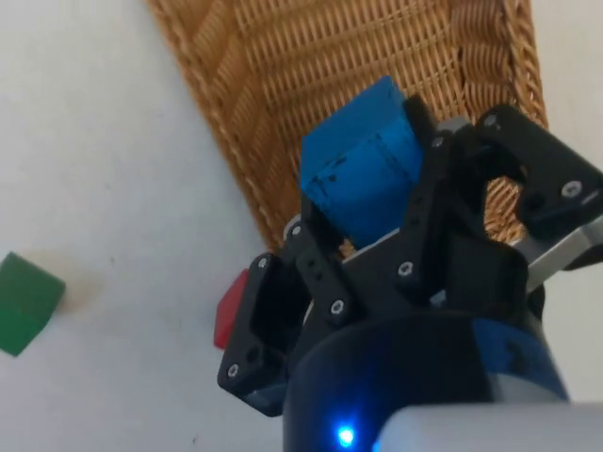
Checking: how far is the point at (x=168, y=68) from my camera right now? approximately 38.0 centimetres
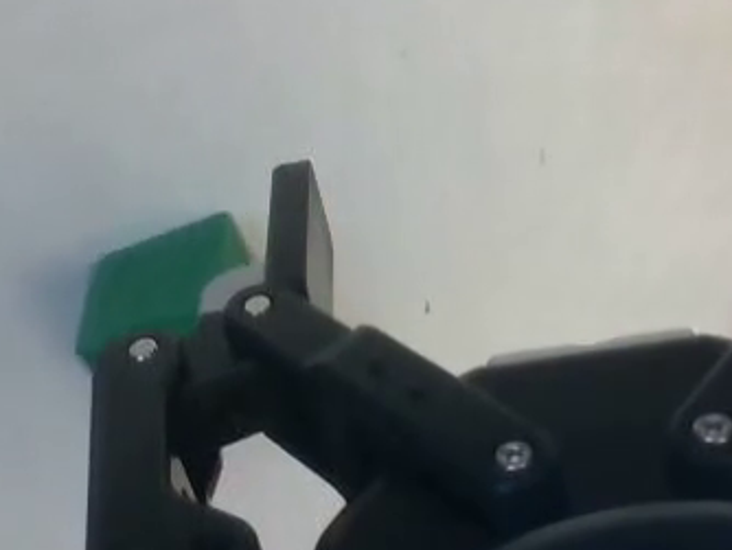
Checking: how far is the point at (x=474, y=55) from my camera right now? approximately 41.3 centimetres
